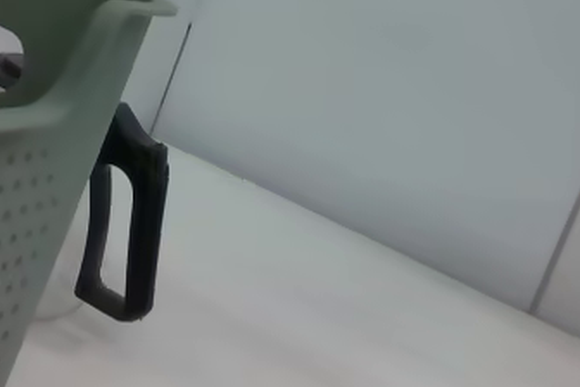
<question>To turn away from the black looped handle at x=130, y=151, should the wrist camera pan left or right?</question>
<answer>right</answer>
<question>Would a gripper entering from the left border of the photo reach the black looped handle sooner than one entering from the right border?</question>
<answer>yes</answer>
